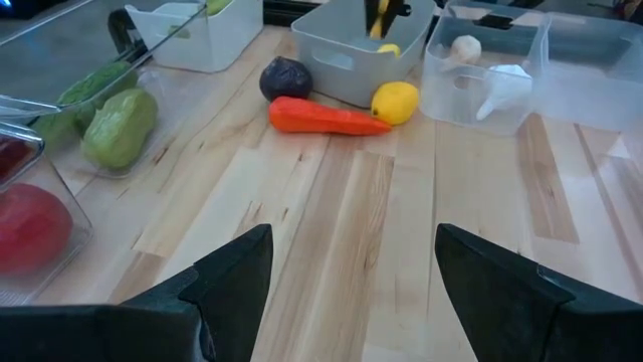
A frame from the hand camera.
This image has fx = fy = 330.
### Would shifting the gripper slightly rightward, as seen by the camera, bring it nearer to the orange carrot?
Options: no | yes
no

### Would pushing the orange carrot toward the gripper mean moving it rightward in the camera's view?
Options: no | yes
yes

